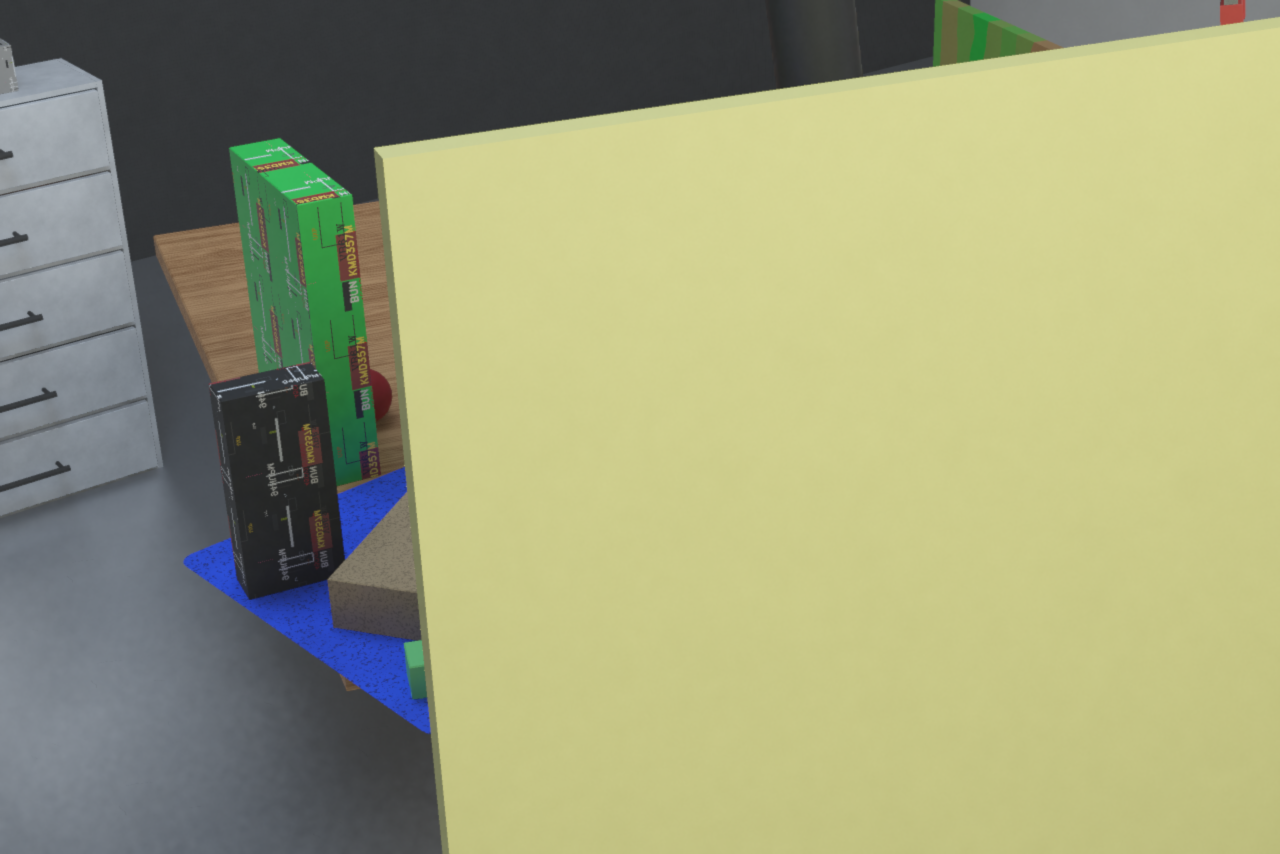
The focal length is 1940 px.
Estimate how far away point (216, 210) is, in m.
4.44
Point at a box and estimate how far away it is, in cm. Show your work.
Position in the image: (278, 478)
Edges: (264, 371), (296, 587)
Apparent size = √((296 - 264)² + (587 - 371)²) = 218 px
Actual size ≈ 19.4 cm
Depth = focal length × actual size / apparent size = 1940 × 19.4 / 218 = 172.6 cm
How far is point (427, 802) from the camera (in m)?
2.55
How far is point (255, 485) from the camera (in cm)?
162.1
